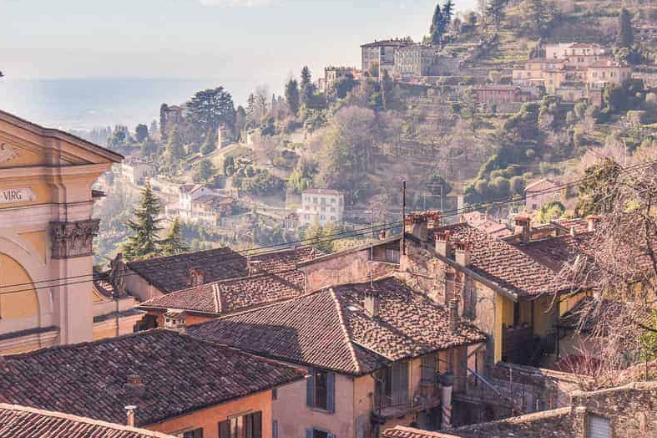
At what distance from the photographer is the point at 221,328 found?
2800 centimetres

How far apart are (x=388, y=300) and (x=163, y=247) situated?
3620 centimetres

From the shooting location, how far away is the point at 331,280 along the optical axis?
3405 centimetres

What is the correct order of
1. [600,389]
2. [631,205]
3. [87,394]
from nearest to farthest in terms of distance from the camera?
1. [87,394]
2. [600,389]
3. [631,205]

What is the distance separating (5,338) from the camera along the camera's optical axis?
88.3ft

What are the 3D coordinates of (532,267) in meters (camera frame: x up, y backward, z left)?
(-1.49, -31.70, -6.21)

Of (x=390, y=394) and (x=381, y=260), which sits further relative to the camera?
(x=381, y=260)

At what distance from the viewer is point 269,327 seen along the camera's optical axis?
27904 millimetres

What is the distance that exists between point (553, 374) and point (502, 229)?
82.3ft

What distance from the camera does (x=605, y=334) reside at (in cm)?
2928

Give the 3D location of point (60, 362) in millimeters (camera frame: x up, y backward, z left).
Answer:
(-2878, -20564, 5386)

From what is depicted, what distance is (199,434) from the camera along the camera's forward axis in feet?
66.1

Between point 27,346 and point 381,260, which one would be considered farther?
point 381,260

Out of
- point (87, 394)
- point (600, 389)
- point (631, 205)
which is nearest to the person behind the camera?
point (87, 394)

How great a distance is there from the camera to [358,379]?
2527cm

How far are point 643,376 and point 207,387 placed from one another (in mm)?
12675

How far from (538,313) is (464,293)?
2.83 metres

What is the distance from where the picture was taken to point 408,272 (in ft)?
102

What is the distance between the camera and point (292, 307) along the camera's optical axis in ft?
94.2

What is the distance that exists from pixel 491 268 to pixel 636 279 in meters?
4.46

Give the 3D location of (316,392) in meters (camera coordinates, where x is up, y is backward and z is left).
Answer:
(-4.37, -26.02, 0.30)

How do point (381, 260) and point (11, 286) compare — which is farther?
point (381, 260)

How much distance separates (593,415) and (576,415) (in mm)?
447
